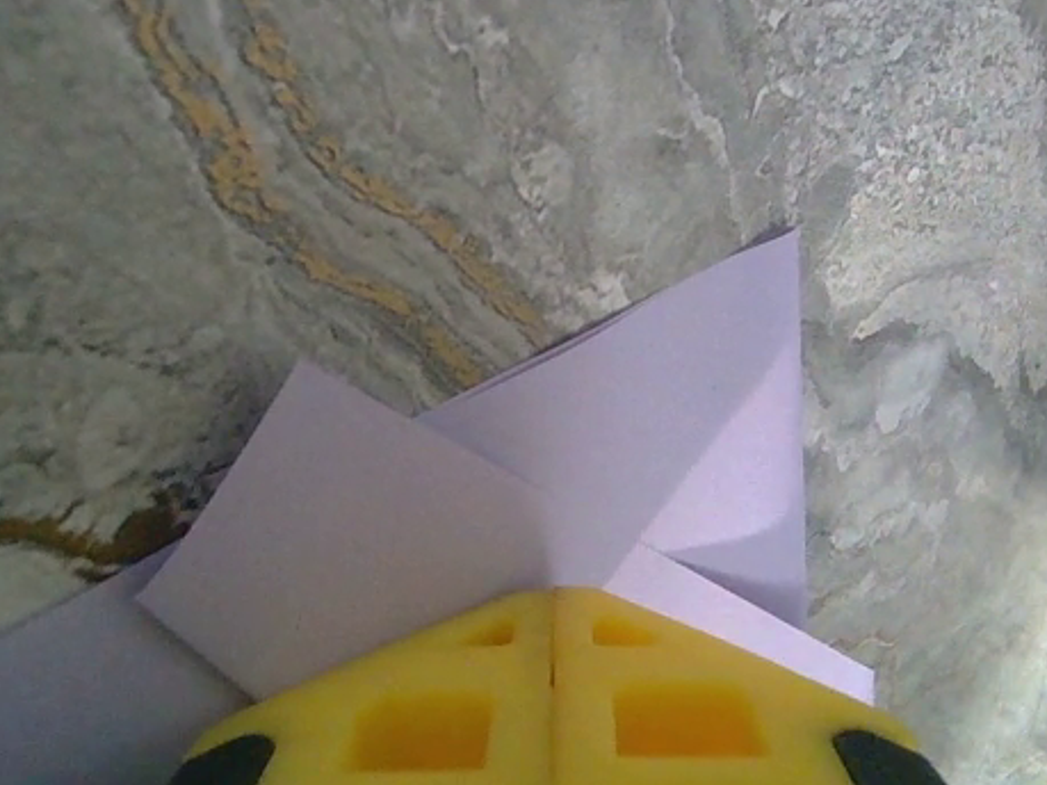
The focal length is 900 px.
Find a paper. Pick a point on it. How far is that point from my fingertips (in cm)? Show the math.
Where the fingertips would meet: pixel (543, 639), depth ≈ 9.3 cm
Paper: pixel (350, 530), depth ≈ 6.9 cm
Forward = object depth - fingertip depth = 6.9 - 9.3 = -2.4 cm
Right of the fingertips ≈ -1.5 cm
Down from the fingertips ≈ -1.7 cm
Straight-line distance = √(forward² + right² + down²) = √((-2.4)² + (-1.5)² + (-1.7)²) = 3.3 cm
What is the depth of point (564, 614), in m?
0.082
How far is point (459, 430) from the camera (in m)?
0.077
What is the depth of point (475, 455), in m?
0.079
